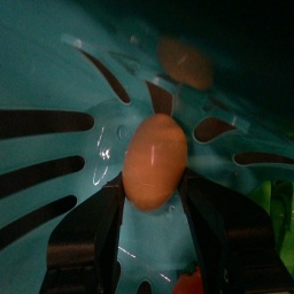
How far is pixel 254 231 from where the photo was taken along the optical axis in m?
0.071

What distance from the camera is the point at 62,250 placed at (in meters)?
0.069

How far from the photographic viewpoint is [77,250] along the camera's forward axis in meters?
0.069

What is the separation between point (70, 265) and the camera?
69 millimetres

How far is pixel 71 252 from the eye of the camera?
0.069 meters
